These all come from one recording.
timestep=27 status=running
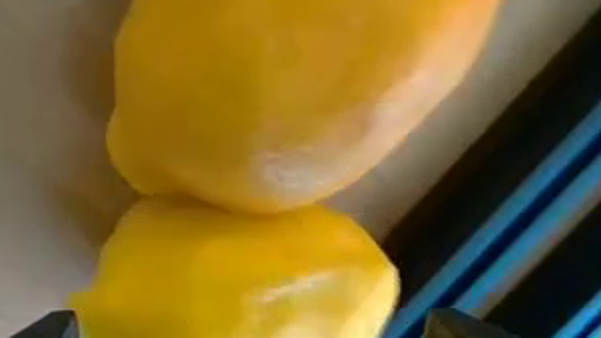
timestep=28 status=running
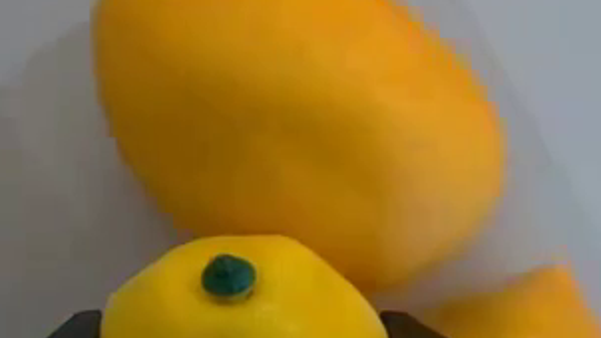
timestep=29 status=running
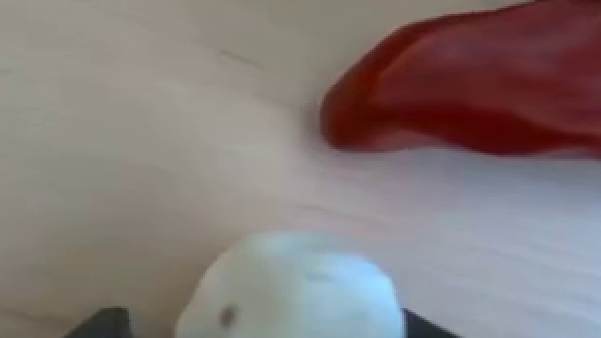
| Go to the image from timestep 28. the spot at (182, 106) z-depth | 11 cm. |
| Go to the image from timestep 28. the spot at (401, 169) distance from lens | 11 cm. |
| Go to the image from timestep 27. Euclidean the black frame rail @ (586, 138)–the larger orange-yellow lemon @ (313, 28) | 10 cm. |
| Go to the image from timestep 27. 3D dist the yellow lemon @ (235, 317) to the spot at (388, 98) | 4 cm. |
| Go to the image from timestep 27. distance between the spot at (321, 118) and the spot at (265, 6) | 2 cm. |
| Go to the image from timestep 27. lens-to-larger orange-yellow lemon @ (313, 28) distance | 10 cm. |
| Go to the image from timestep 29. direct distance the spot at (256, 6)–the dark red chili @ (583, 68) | 5 cm. |
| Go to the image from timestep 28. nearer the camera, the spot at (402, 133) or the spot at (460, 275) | The spot at (402, 133). |
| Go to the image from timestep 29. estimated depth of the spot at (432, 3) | 13 cm. |
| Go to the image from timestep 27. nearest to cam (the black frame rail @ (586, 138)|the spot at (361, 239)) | The spot at (361, 239). |
